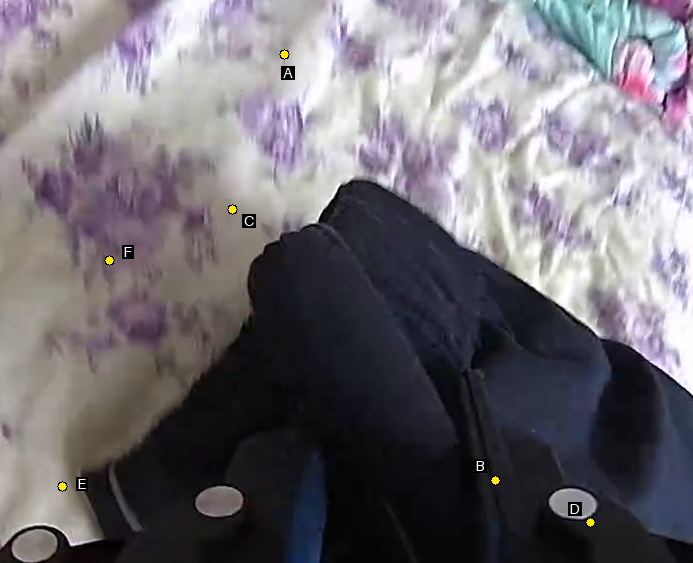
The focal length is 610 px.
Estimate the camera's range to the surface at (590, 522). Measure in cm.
7.2 centimeters

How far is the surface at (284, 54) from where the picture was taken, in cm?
30.6 centimeters

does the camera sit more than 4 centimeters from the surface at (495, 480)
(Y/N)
Y

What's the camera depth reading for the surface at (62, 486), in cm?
15.2 centimeters

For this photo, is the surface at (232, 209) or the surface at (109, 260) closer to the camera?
the surface at (109, 260)

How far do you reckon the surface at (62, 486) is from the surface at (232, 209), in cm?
12.6 centimeters

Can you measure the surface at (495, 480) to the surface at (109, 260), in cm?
15.5 centimeters

